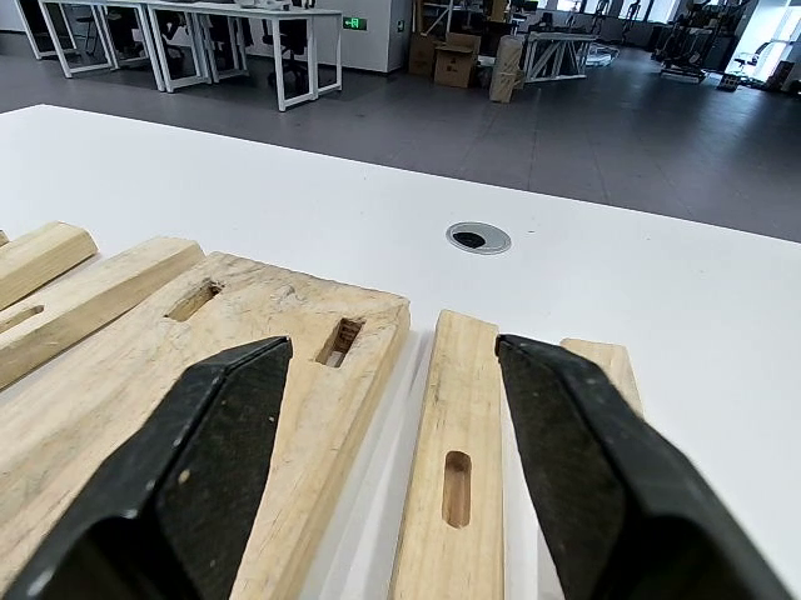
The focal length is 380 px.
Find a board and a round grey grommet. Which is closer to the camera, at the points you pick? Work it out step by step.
Board: at (448, 556), depth ≈ 12.9 cm
Round grey grommet: at (479, 238), depth ≈ 34.9 cm
Compare the depths: 12.9 < 34.9
Answer: board
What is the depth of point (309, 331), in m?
0.20
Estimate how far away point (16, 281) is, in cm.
23.5
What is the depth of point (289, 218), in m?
0.35
